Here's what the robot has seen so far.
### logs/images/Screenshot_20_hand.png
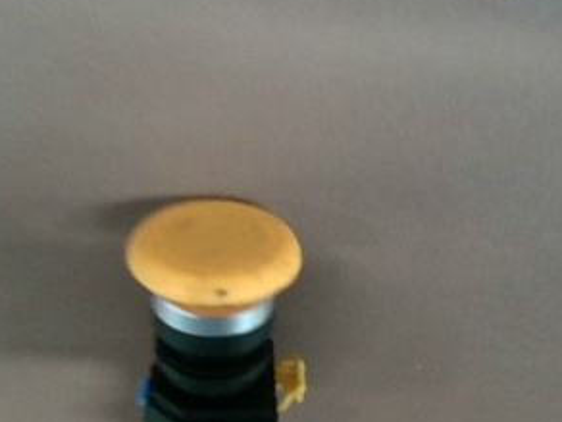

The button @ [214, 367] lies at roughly 17.4 cm from the camera.
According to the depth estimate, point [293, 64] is 17.2 cm from the camera.
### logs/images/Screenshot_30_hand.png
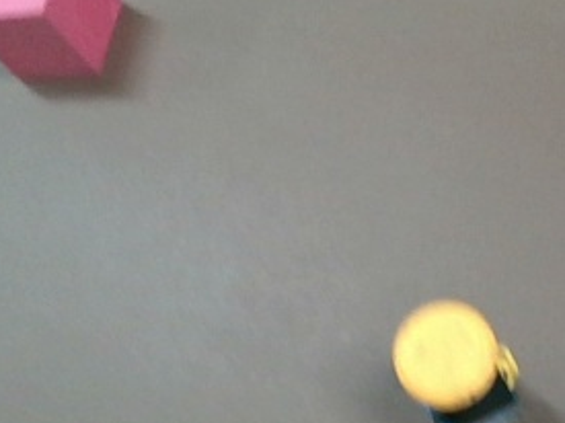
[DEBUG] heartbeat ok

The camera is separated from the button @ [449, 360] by 28.1 cm.
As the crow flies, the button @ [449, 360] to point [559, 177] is 14.4 cm.
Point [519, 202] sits 38.2 cm from the camera.
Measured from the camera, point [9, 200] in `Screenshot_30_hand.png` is 50.2 cm away.
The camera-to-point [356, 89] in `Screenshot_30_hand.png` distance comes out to 44.9 cm.
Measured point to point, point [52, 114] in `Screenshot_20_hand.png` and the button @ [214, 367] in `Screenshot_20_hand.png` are 6.9 cm apart.
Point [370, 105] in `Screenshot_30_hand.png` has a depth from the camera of 44.1 cm.
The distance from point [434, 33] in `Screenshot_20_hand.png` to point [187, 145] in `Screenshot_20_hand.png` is 6.2 cm.
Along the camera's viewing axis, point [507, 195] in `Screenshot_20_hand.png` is 19.0 cm out.
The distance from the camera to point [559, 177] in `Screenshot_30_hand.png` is 38.0 cm.
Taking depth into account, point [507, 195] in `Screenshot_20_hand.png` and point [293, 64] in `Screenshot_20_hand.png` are 6.5 cm apart.
